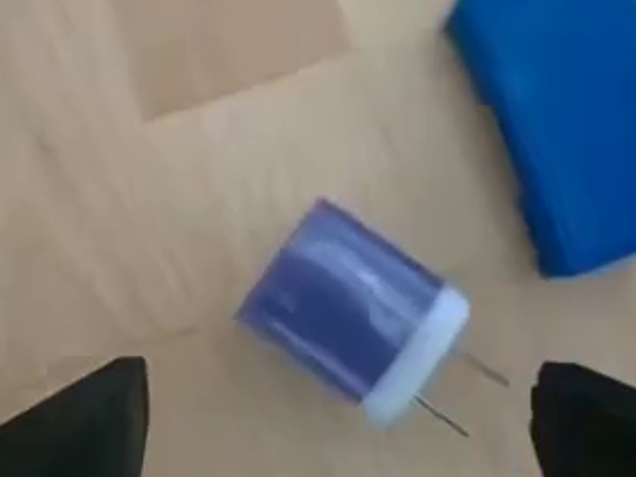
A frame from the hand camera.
the purple round plug est. width - 33 millimetres.
camera range to the purple round plug - 121 millimetres.
depth reading for the blue block - 141 millimetres.
